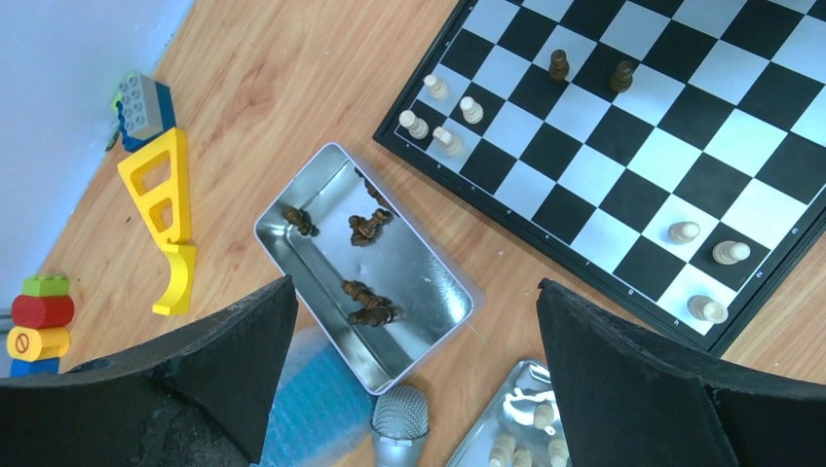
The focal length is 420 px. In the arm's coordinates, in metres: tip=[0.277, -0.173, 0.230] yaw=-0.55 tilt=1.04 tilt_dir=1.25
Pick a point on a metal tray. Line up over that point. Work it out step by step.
Metal tray: at (438, 293)
Going straight down, the gripper lands at: (512, 285)
Offset right in the image ≈ -0.063 m
Offset up in the image ≈ -0.007 m
Image right, in the arm's axes = (cos(yaw), sin(yaw)) = (cos(-0.55), sin(-0.55)) = (0.853, -0.523)
Image up, in the arm's axes = (-sin(yaw), cos(yaw)) = (0.523, 0.853)
Move = offset right · image right + offset up · image up = -0.063 · (0.853, -0.523) + (-0.007) · (0.523, 0.853) = (-0.057, 0.027) m
New position = tip + move = (0.277, -0.173) + (-0.057, 0.027) = (0.220, -0.146) m
Length of the move = √((-0.057)² + 0.027²) = 0.063 m
Lined up already (within 0.02 m)? 0.063 ≥ 0.02, so no
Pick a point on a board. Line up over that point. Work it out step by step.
Board: at (634, 146)
Going straight down, the gripper lands at: (512, 285)
Offset right in the image ≈ 0.094 m
Offset up in the image ≈ 0.102 m
Image right, in the arm's axes = (cos(yaw), sin(yaw)) = (cos(-0.55), sin(-0.55)) = (0.853, -0.523)
Image up, in the arm's axes = (-sin(yaw), cos(yaw)) = (0.523, 0.853)
Move = offset right · image right + offset up · image up = 0.094 · (0.853, -0.523) + 0.102 · (0.523, 0.853) = (0.134, 0.038) m
New position = tip + move = (0.277, -0.173) + (0.134, 0.038) = (0.411, -0.135) m
Length of the move = √(0.134² + 0.038²) = 0.139 m
Lined up already (within 0.02 m)? 0.139 ≥ 0.02, so no
